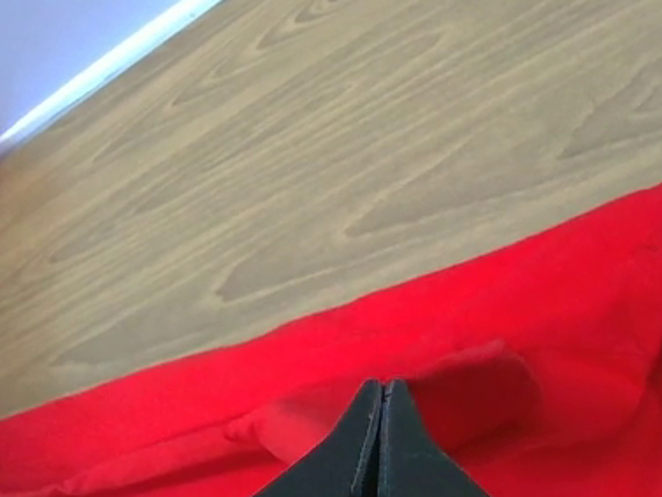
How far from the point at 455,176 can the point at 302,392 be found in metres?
0.14

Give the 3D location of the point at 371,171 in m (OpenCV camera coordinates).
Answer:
(0.025, -0.045, 0.409)

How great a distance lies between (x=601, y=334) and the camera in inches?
11.24

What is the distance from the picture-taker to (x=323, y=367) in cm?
38.5

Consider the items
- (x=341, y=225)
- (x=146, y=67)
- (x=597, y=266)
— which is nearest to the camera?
(x=597, y=266)

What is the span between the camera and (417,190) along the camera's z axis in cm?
38.4

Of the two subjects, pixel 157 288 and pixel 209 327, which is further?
pixel 157 288

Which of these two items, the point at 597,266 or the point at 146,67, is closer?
the point at 597,266

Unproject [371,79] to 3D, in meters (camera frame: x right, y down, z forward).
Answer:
(0.026, -0.102, 0.430)

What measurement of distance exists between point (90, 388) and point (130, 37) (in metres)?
0.30

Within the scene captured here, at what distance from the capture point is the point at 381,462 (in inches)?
3.80

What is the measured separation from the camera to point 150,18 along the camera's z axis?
2.000 ft

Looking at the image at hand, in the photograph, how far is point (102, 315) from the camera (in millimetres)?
540

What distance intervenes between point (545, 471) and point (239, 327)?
8.78 inches

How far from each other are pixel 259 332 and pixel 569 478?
0.22 meters

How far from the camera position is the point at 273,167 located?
0.46 m

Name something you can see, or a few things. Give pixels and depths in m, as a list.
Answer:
- shirt (601, 320): 0.288 m

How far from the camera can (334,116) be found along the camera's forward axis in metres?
0.44
